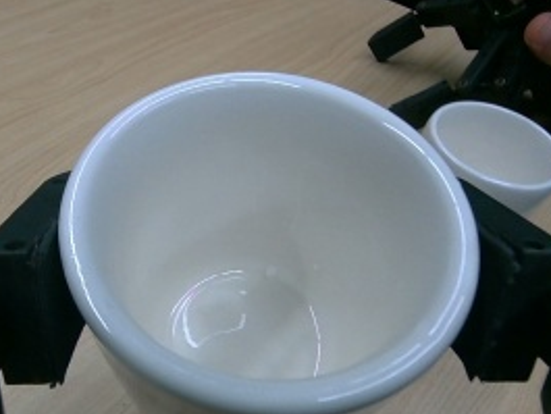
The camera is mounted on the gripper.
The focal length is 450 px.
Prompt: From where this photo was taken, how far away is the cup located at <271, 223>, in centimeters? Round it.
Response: 12

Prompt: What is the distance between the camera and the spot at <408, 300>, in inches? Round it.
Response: 4

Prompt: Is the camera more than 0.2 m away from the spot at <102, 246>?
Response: no

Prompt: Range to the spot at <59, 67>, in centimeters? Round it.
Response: 32

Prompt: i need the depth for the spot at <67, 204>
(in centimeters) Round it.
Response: 8

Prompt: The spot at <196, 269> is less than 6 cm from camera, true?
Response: no

